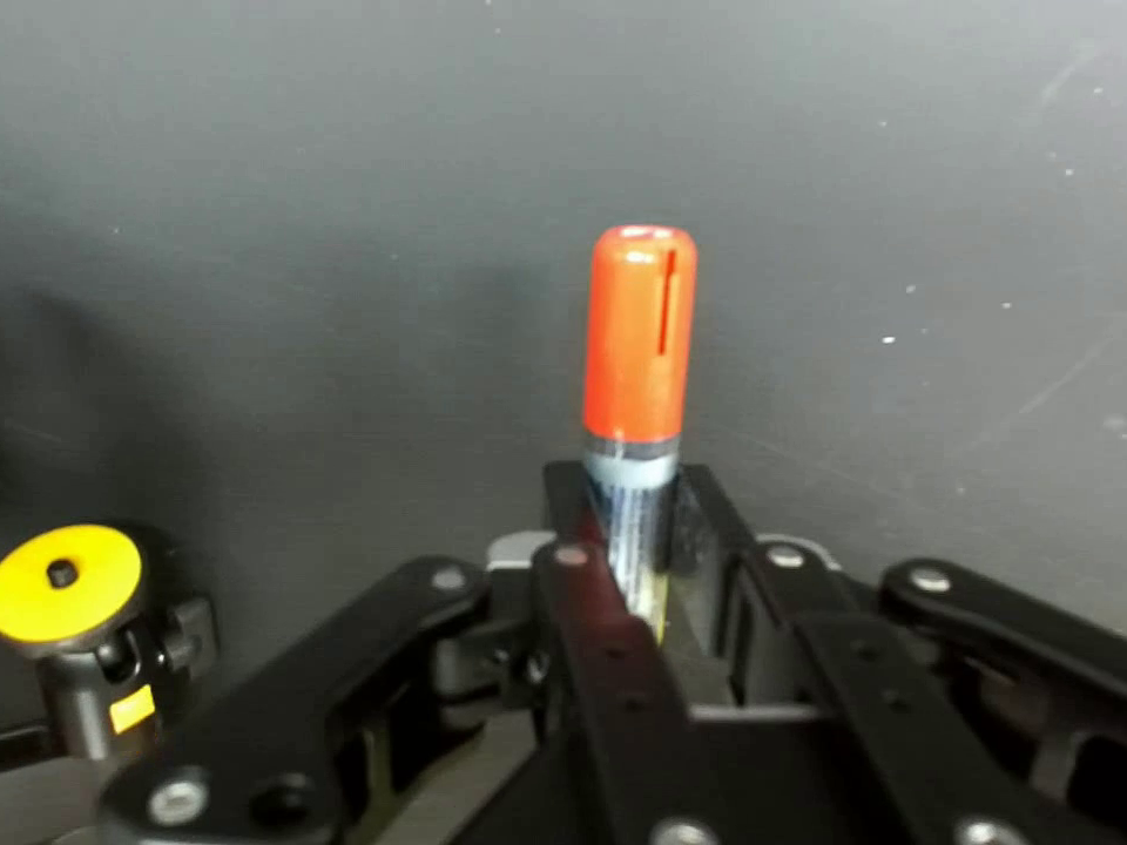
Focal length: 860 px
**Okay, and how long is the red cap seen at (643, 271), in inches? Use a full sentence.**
In the real world, the longest dimension of the red cap seen at (643, 271) is about 1.5 inches.

